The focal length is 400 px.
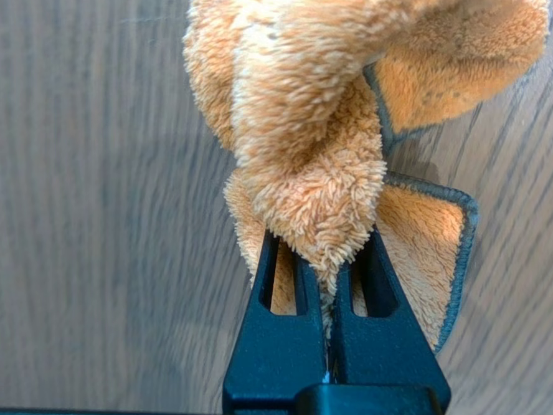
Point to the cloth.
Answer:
(320,133)

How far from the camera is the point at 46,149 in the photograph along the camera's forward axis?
18.5 cm

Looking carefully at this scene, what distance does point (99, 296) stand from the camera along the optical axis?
8.51 inches

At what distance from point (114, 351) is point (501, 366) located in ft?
0.677

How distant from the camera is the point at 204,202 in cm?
18.3

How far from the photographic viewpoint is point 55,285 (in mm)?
218

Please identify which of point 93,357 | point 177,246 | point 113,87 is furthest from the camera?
point 93,357

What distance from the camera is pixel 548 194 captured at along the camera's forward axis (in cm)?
15.8

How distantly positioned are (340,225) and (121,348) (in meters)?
0.184

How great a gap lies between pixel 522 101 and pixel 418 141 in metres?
0.039

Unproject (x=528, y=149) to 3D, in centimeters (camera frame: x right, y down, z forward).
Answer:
(9.7, -2.3, 15.2)

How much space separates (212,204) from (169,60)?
0.063 meters

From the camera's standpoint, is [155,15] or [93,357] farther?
[93,357]

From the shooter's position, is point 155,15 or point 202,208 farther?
point 202,208

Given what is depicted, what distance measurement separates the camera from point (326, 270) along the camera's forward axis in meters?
0.096

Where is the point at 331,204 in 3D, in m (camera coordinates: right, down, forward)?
(0.013, -0.001, 0.094)

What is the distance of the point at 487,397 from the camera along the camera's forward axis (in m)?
0.203

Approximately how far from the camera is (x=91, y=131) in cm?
17.7
